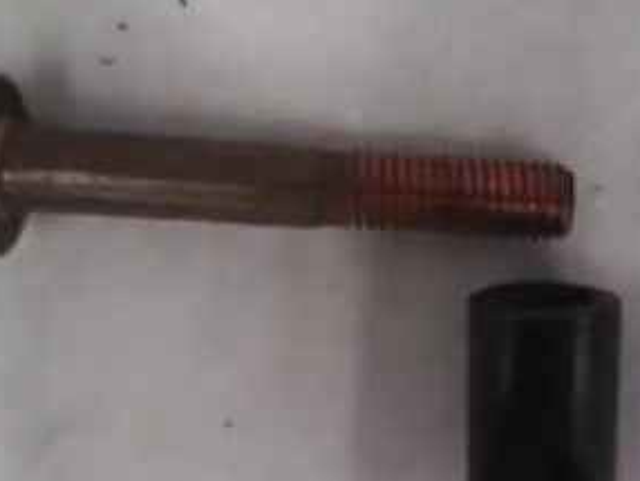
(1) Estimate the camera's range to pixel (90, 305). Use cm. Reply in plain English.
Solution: 17.1 cm from the camera.
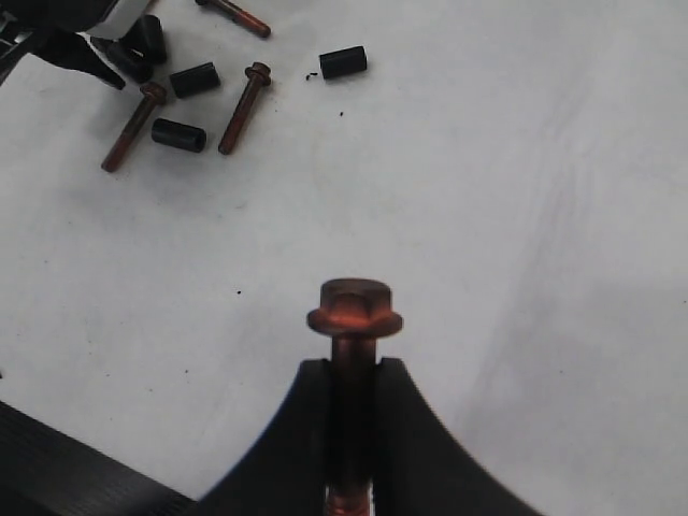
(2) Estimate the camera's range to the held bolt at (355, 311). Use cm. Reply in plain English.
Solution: 9.9 cm from the camera.
